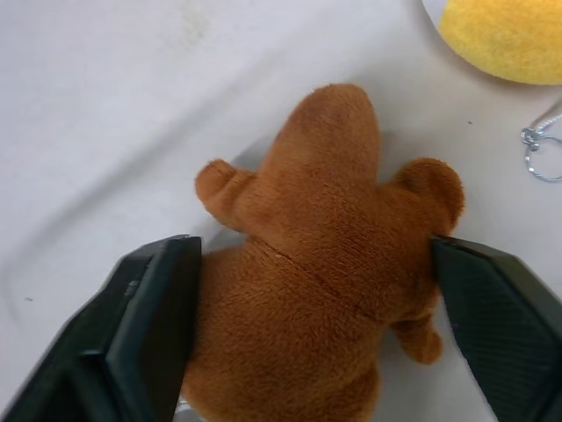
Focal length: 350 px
- Estimate depth: the spot at <409, 181>.
1. 0.8 inches 2. 8.6 inches 3. 1.8 inches 4. 3.9 inches
- 4
- Is it the case that the spot at <425, 305> lies farther from the camera than the spot at <61, 259>?
1. Yes 2. No
- 2
- What's the depth of the spot at <194, 93> in this frame?
1. 2.8 inches 2. 4.9 inches
- 2
- The spot at <199, 112> from the spot at <194, 93>, distance?
- 0.3 inches
- How far do you reckon the spot at <369, 70> is from the spot at <61, 259>?
1. 2.5 inches 2. 1.3 inches 3. 4.9 inches 4. 0.7 inches
- 3
- Which sits closer to the camera, the spot at <199, 112> or the spot at <249, 319>, in this frame?
1. the spot at <249, 319> 2. the spot at <199, 112>
- 1
- how far away is the spot at <369, 70> from the camera in this shot
1. 4.9 inches 2. 9.8 inches 3. 7.0 inches 4. 13.8 inches
- 1
